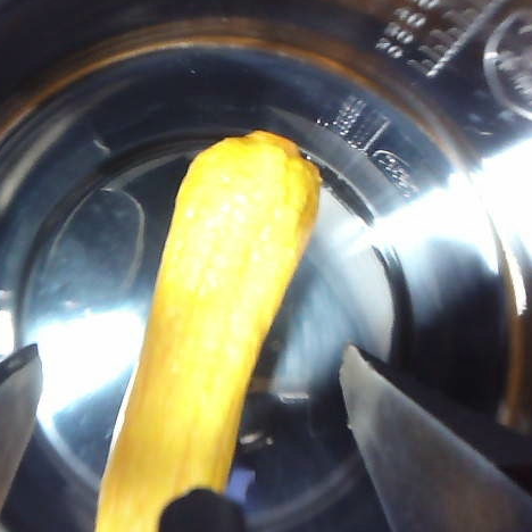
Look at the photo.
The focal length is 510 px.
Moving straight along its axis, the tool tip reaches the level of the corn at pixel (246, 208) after 0.8 centimetres.
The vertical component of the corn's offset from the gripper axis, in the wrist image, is 3.8 centimetres up.
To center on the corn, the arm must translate right.
